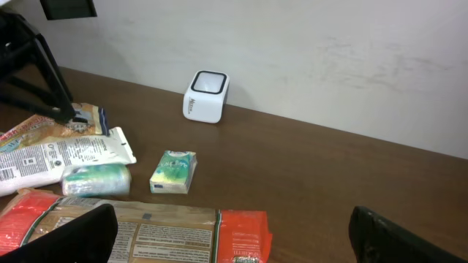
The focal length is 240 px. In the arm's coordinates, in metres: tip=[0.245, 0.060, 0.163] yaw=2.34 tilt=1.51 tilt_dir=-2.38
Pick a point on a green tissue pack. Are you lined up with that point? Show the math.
Green tissue pack: pixel (172, 174)
Going straight down, the gripper lands: below the picture
Offset right in the picture ≈ -0.070 m
Offset up in the picture ≈ 0.198 m
Picture right, in the arm's axes = (cos(yaw), sin(yaw)) = (cos(2.34), sin(2.34)) = (-0.696, 0.718)
Picture up, in the arm's axes = (-sin(yaw), cos(yaw)) = (-0.718, -0.696)
Move = offset right * picture right + offset up * picture up = -0.070 * (-0.696, 0.718) + 0.198 * (-0.718, -0.696) = (-0.093, -0.188) m
Target = tip + move = (0.245, 0.060) + (-0.093, -0.188) = (0.152, -0.128) m
Length of the move = sqrt((-0.093)^2 + (-0.188)^2) = 0.210 m
Lined up (within 0.02 m)? 0.210 >= 0.02, so no
